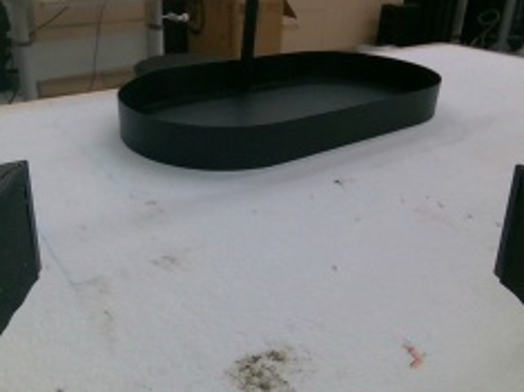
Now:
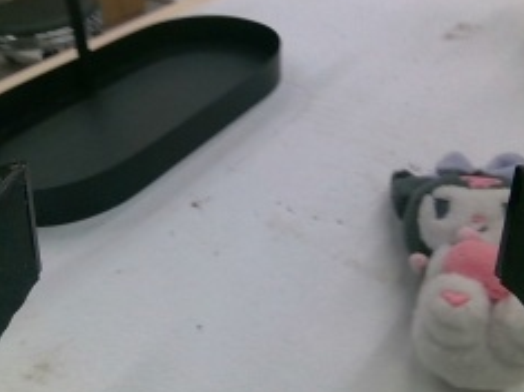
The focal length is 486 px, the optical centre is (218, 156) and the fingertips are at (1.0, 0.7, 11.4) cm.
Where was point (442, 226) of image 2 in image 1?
out of view
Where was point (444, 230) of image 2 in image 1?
out of view
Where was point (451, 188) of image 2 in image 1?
out of view
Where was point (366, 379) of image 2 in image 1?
out of view
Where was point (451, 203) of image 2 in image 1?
out of view
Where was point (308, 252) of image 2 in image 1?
[461, 239]
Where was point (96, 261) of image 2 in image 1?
[232, 200]
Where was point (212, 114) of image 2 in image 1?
[365, 117]
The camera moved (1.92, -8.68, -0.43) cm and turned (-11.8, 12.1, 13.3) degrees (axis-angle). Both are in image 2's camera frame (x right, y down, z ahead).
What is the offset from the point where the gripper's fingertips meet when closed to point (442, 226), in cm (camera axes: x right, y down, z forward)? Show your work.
In image 1: out of view, so can't triangulate
Depth ≈ 21.5 cm
Right of the camera = (x - centre x) · depth / focal length = (442 - 218) · 21.5 / 486 = 9.9 cm
Down from the camera = (y - centre y) · depth / focal length = (226 - 156) · 21.5 / 486 = 3.1 cm
Offset = (right, down, depth) - fingertips = (9.9, 3.1, 21.5) - (1.0, 0.7, 11.4) = (8.9, 2.4, 10.1) cm
Is that point where the fingertips would close? no
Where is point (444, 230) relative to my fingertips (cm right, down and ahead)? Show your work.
In image 1: out of view, so can't triangulate
Depth ≈ 21.4 cm
Right of the camera = (x - centre x) · depth / focal length = (444 - 218) · 21.4 / 486 = 10.0 cm
Down from the camera = (y - centre y) · depth / focal length = (230 - 156) · 21.4 / 486 = 3.3 cm
Offset = (right, down, depth) - fingertips = (10.0, 3.3, 21.4) - (1.0, 0.7, 11.4) = (9.0, 2.6, 10.0) cm
Is that point where the fingertips would close? no
